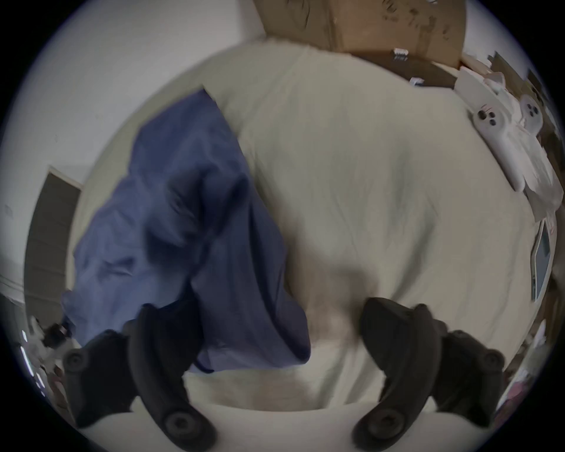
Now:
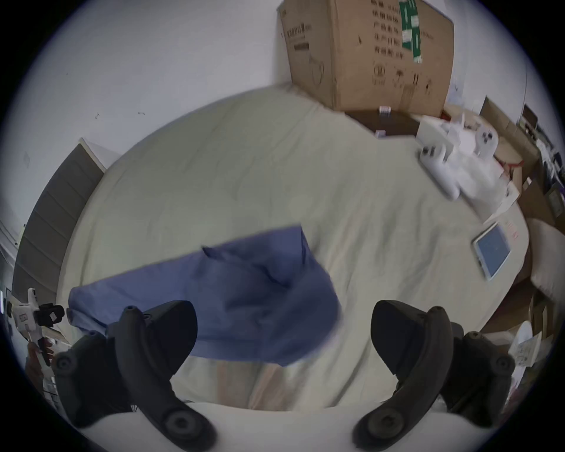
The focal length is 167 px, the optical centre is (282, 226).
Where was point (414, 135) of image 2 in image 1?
[451, 88]
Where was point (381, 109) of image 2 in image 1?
[397, 52]
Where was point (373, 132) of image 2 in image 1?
[406, 79]
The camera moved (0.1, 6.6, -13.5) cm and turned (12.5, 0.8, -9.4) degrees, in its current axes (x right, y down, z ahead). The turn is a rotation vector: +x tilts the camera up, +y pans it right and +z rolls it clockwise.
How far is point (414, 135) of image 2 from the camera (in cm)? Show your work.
Match in image 1: (451, 88)
Lens distortion: too large to triangulate
Depth by eye: about 30.3 cm
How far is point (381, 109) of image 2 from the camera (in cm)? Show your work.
Match in image 1: (397, 52)
Lens distortion: too large to triangulate
Depth by eye: about 38.9 cm
